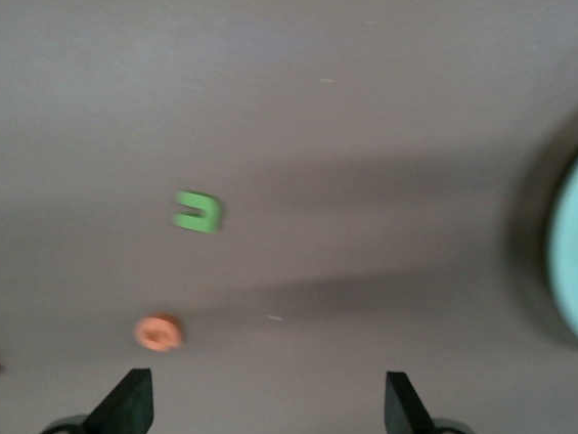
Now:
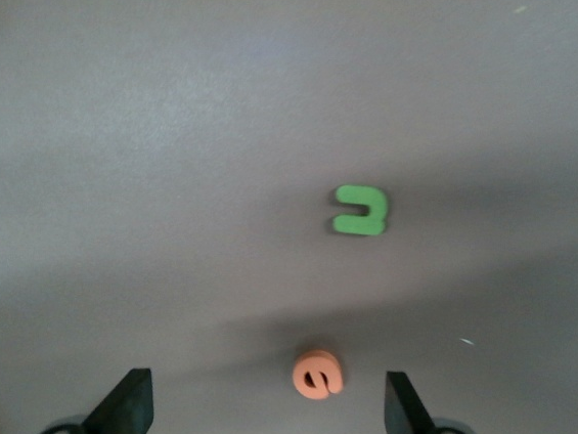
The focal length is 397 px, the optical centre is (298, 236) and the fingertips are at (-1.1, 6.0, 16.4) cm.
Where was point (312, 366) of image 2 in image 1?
[154, 326]
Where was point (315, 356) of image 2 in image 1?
[158, 319]
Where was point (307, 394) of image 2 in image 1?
[149, 346]
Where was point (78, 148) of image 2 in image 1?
out of view
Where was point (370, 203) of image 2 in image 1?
[204, 208]
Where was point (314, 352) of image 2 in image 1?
[158, 316]
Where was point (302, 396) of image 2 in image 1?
[144, 346]
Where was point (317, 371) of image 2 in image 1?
[158, 330]
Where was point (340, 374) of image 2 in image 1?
[178, 335]
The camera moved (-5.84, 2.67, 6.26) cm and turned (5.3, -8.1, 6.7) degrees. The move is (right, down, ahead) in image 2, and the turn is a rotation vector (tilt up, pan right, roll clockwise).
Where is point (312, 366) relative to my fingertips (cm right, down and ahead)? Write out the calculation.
Match in image 1: (154, 326)
Lens distortion: small
Corrected for the turn = (154, 326) rotated by (-5.3, 8.1, -6.7) degrees = (225, 374)
Parallax in x = 225 - 312 = -87 px
Pixels from centre = 225 - 298 = -73 px
Depth = (focal length × move right - pixels from centre × move ahead) / parallax = (397 × (-5.84) - (-73) × 6.26) / (-87) = (-2318.48 - (-456.98)) / (-87) = -1861.5 / (-87) = 21.4 cm
Right of the camera = (x - centre x) × depth / focal length = (312 - 298) × 21.4 / 397 = 0.8 cm
Down from the camera = (y - centre y) × depth / focal length = (366 - 236) × 21.4 / 397 = 7.0 cm
Offset = (right, down, depth) - fingertips = (0.8, 7.0, 21.4) - (-1.1, 6.0, 16.4) = (1.9, 1.0, 5.0) cm
Between the fingers? no
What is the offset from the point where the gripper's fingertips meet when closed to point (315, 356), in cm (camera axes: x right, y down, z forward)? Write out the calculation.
Match in image 1: (158, 319)
Lens distortion: small
Corrected for the turn = (158, 319) rotated by (-5.3, 8.1, -6.7) degrees = (228, 367)
Parallax in x = 228 - 315 = -87 px
Pixels from centre = 228 - 298 = -70 px
Depth = (focal length × move right - pixels from centre × move ahead) / parallax = (397 × (-5.84) - (-70) × 6.26) / (-87) = (-2318.48 - (-438.2)) / (-87) = -1880.28 / (-87) = 21.6 cm
Right of the camera = (x - centre x) × depth / focal length = (315 - 298) × 21.6 / 397 = 0.9 cm
Down from the camera = (y - centre y) × depth / focal length = (356 - 236) × 21.6 / 397 = 6.5 cm
Offset = (right, down, depth) - fingertips = (0.9, 6.5, 21.6) - (-1.1, 6.0, 16.4) = (2.0, 0.5, 5.2) cm
Between the fingers? no
